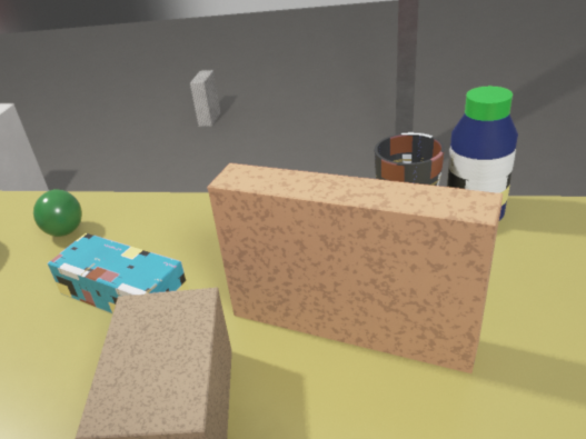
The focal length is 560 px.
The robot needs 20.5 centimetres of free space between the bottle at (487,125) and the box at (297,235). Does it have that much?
No.
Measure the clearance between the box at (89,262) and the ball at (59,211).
4.8 centimetres.
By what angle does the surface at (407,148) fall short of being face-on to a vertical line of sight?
87°.
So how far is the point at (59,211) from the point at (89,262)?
9.3 centimetres.
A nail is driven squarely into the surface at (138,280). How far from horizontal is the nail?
90°.
